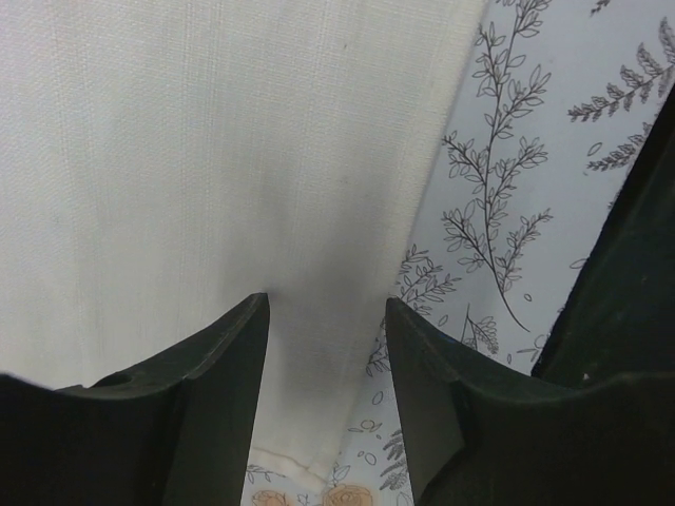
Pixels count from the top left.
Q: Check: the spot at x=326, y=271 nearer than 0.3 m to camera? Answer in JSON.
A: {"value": true}
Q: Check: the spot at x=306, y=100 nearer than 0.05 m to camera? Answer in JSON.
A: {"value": false}
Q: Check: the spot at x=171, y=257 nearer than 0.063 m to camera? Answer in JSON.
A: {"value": false}
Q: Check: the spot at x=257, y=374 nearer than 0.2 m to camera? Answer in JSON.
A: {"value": true}
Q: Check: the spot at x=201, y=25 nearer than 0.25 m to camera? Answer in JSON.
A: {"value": true}
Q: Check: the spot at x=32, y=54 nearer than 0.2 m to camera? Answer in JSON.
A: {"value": true}
